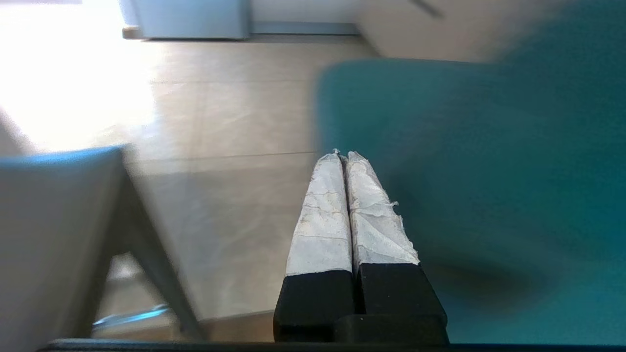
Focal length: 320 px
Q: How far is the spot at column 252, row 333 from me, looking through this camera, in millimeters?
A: It's about 748 mm away.
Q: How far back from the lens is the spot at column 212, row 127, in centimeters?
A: It's about 132.3 cm away.
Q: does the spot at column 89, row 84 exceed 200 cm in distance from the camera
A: No.
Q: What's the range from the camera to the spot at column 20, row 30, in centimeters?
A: Roughly 175.3 cm.
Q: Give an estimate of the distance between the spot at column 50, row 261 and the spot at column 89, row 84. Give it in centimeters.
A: Approximately 157.7 cm.
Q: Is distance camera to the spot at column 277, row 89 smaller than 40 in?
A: No.
